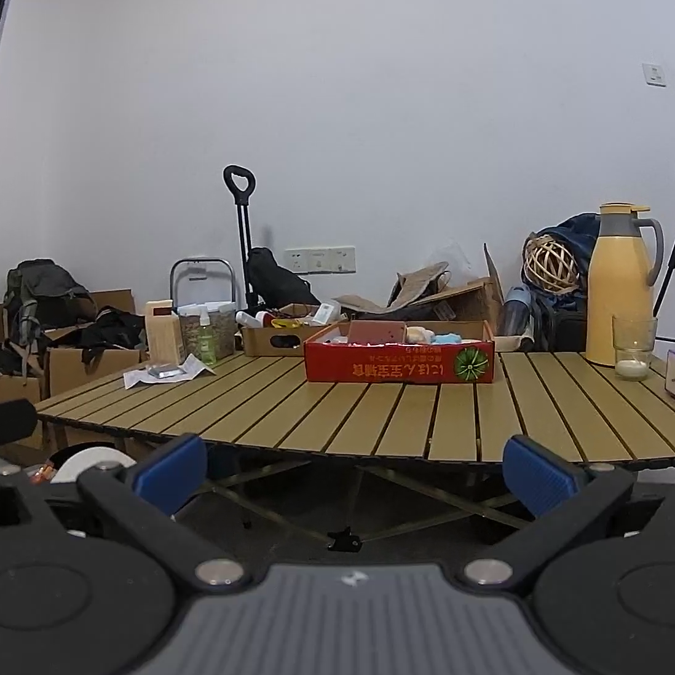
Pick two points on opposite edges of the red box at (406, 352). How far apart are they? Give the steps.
Real size ≈ 32.2 cm
Endpoints: (303, 354), (494, 352)
Apparent size = √((494 − 303)² + (354 − 352)²) = 191 px
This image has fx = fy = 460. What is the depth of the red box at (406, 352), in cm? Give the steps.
Distance from the camera = focal length × real size / apparent size = 460 × 32.2 / 191 = 77.5 cm
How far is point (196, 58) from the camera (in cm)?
154.7
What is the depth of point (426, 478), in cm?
55.1
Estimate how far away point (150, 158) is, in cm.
165.5
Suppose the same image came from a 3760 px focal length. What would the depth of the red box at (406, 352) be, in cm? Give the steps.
Distance from the camera = focal length × real size / apparent size = 3760 × 32.2 / 191 = 633.9 cm
